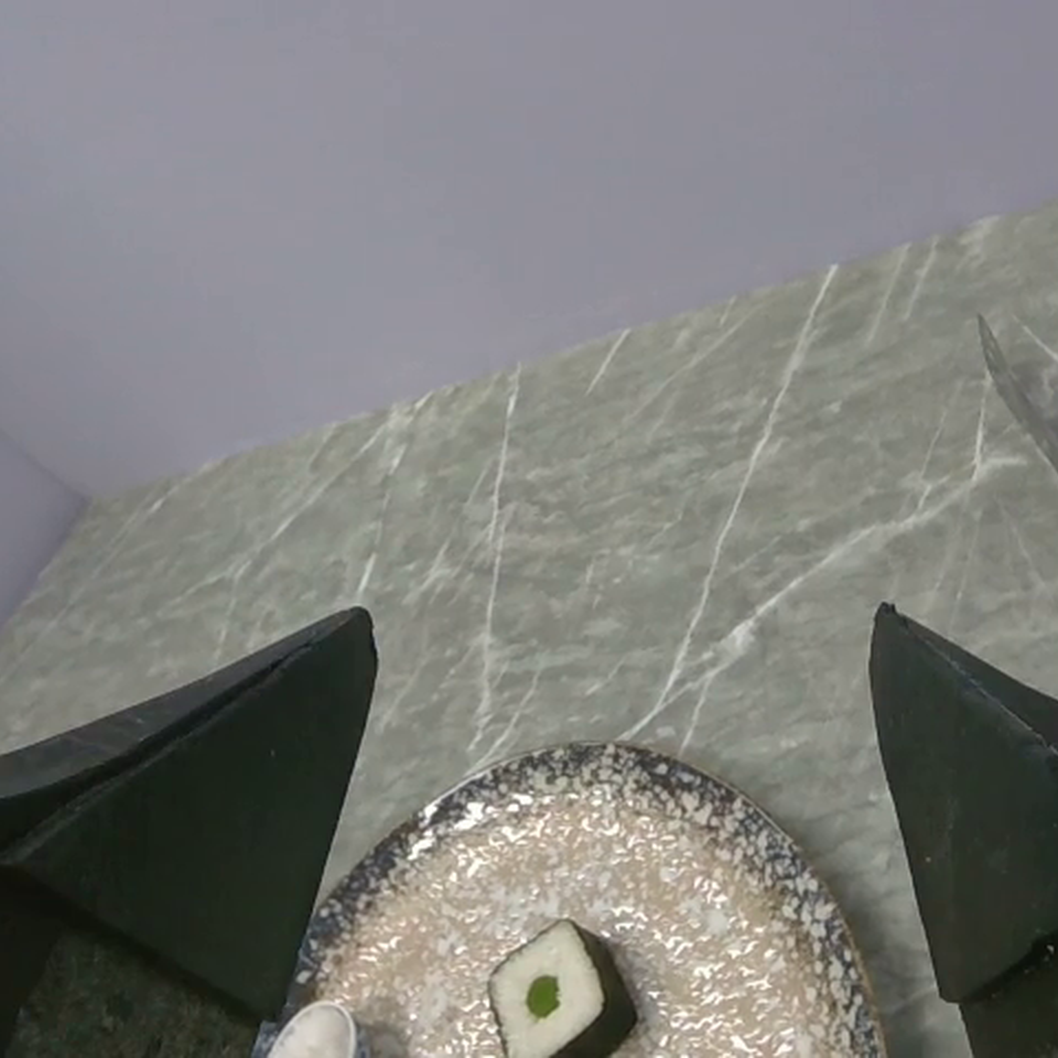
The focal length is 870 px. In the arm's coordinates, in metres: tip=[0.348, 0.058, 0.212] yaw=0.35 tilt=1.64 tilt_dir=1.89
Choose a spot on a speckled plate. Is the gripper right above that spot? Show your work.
Speckled plate: at (609, 836)
Where the gripper would land: (922, 976)
Offset right in the picture ≈ -0.113 m
Offset up in the picture ≈ 0.065 m
Picture right, in the arm's axes = (cos(yaw), sin(yaw)) = (cos(0.35), sin(0.35)) = (0.939, 0.343)
Picture up, in the arm's axes = (-sin(yaw), cos(yaw)) = (-0.343, 0.939)
Move = offset right · picture right + offset up · picture up = -0.113 · (0.939, 0.343) + 0.065 · (-0.343, 0.939) = (-0.128, 0.022) m
Goal = tip + move = (0.348, 0.058) + (-0.128, 0.022) = (0.220, 0.080) m
Distance to move = √((-0.128)² + 0.022²) = 0.130 m
Lined up (within 0.02 m)? 0.130 ≥ 0.02, so no
